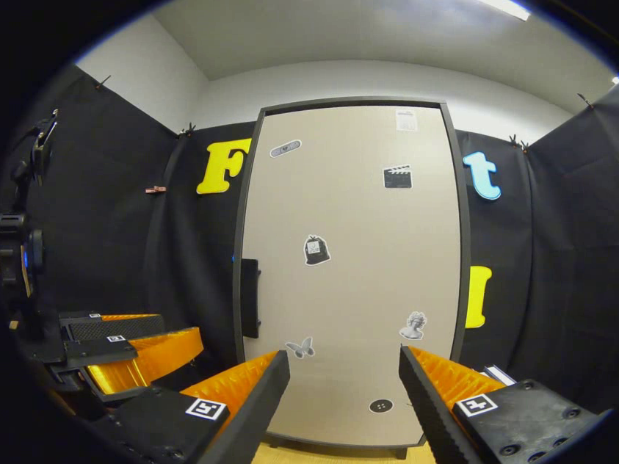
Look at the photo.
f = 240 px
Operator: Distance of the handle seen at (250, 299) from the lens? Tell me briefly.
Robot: The handle seen at (250, 299) sits 13.4 inches from the camera.
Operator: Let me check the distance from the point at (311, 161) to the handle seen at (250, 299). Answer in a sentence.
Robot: Measured point to point, the point at (311, 161) and the handle seen at (250, 299) are 10.5 inches apart.
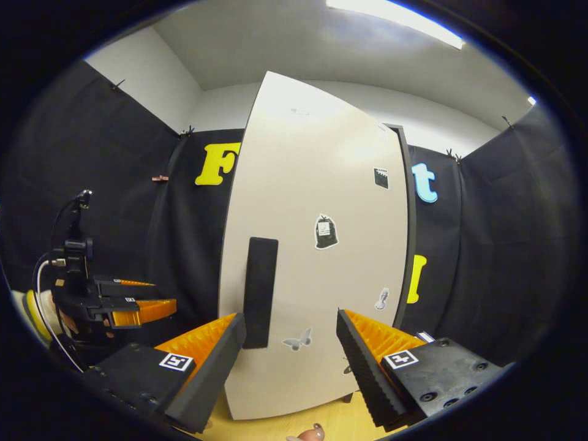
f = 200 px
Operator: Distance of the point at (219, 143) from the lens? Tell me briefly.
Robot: The point at (219, 143) sits 38.4 inches from the camera.
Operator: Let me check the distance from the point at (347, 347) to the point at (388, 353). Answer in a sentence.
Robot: Measured point to point, the point at (347, 347) and the point at (388, 353) are 1.4 inches apart.
